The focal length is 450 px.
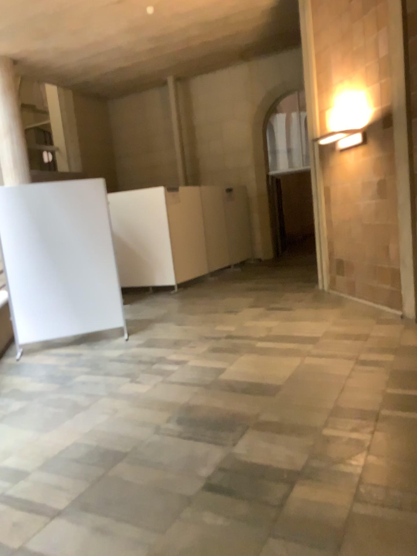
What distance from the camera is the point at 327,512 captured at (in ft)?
6.95

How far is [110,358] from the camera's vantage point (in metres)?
4.76

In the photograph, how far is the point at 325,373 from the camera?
3.78 meters

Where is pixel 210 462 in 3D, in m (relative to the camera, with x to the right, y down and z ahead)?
(0.01, 1.08, 2.62)

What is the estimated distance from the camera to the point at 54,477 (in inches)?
104

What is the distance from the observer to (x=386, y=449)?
2570mm

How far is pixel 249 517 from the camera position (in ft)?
7.03

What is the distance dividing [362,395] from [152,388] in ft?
5.52

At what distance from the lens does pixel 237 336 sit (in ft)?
16.3

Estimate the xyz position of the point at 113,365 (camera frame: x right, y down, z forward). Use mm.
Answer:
(-965, 886, 4543)

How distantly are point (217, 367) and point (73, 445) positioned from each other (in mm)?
1546

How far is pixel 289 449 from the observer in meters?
2.69

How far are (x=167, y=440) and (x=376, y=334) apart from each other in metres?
2.60

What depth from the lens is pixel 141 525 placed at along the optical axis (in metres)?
2.15

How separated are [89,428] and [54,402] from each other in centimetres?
70

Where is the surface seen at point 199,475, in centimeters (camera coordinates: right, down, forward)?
(-5, 110, 251)
